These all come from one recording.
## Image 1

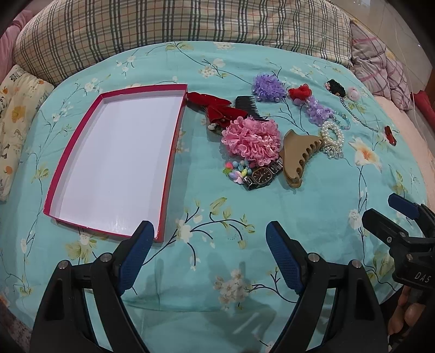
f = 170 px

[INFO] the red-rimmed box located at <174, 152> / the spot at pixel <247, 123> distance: 11.6 centimeters
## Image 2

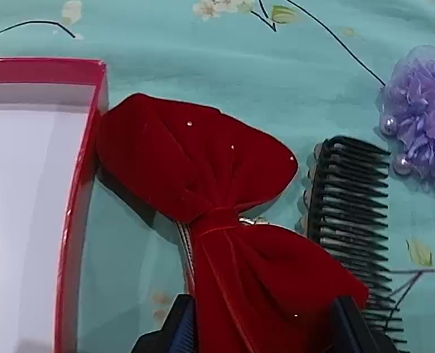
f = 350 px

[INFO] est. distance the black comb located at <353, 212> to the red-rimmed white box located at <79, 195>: 12.0 centimeters
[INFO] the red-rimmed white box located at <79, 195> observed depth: 11.4 centimeters
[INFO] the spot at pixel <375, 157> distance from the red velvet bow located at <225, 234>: 9.7 centimeters
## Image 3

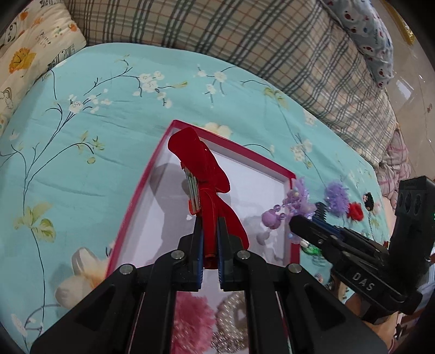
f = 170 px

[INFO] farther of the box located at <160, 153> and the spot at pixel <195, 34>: The spot at pixel <195, 34>
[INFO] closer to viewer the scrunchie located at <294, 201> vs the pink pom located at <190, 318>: The pink pom
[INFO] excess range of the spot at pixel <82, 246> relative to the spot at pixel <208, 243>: 2.6 centimeters
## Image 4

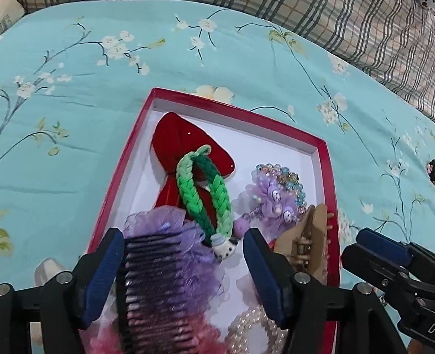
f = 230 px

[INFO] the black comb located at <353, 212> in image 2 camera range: 15.4 centimeters
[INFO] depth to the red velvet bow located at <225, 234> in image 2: 12.1 centimeters
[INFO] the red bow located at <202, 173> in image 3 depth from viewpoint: 14.1 centimeters
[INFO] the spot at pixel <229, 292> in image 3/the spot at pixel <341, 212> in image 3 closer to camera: The spot at pixel <229, 292> in image 3
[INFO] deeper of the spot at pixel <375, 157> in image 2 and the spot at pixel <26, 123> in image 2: The spot at pixel <375, 157> in image 2
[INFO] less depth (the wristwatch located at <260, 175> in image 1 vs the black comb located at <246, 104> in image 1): The wristwatch
